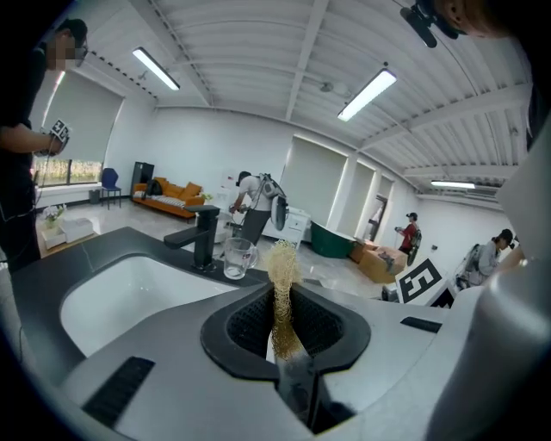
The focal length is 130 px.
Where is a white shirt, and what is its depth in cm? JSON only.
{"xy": [250, 186], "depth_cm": 151.7}
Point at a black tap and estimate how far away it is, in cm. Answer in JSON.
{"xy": [203, 233], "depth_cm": 29.5}
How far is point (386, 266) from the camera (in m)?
2.015
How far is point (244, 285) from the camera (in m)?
0.330
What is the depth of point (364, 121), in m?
1.941
